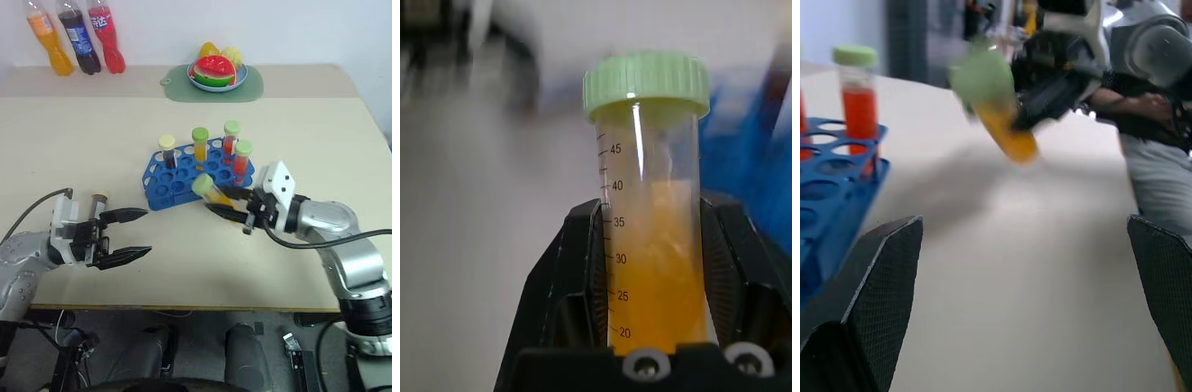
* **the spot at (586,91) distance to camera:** 10 cm
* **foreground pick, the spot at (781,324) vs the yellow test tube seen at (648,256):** The spot at (781,324)
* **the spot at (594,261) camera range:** 8 cm
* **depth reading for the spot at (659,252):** 9 cm
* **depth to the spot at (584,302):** 7 cm
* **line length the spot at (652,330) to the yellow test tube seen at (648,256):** 2 cm
